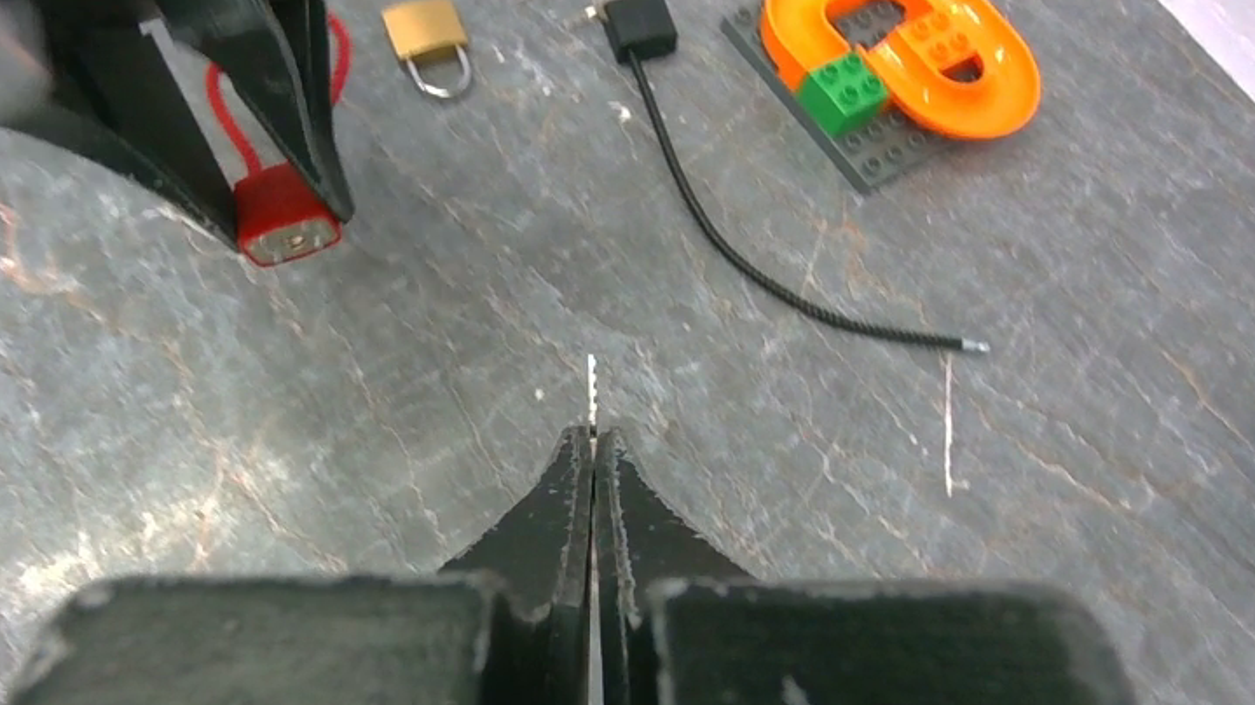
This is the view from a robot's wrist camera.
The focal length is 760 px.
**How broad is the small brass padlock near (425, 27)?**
My estimate is 3.6 cm.

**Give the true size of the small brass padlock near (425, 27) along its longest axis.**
Around 5.4 cm long.

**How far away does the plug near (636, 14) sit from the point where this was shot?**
39.3 cm or so.

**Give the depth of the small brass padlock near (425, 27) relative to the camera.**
Its depth is about 37.9 cm.

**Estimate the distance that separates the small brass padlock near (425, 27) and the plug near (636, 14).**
My estimate is 10.9 cm.

